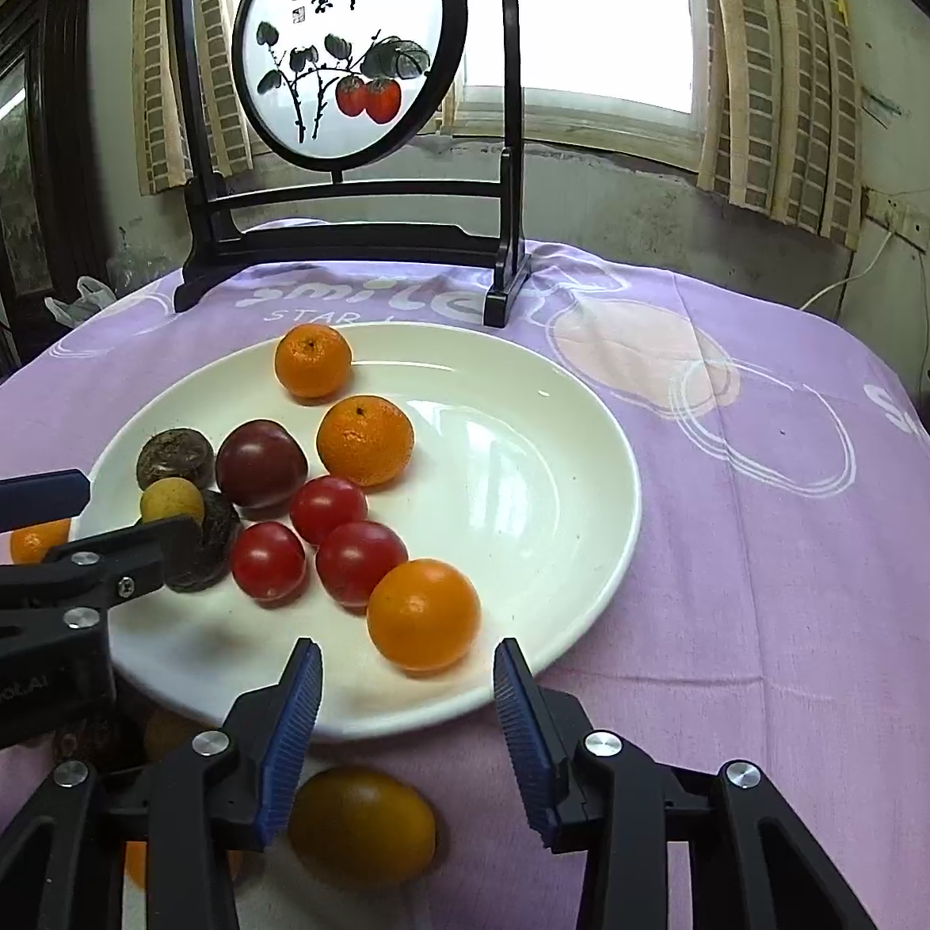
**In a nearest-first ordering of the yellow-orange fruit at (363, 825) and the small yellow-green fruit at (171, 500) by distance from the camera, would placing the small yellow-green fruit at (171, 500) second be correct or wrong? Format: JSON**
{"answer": "correct"}

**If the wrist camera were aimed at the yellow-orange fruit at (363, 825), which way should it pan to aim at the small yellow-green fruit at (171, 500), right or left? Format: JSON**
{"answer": "left"}

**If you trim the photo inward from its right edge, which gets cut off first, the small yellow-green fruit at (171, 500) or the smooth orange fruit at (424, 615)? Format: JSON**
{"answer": "the smooth orange fruit"}

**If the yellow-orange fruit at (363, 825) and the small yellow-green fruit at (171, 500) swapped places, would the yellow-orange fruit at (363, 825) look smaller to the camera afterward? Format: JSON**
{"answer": "yes"}

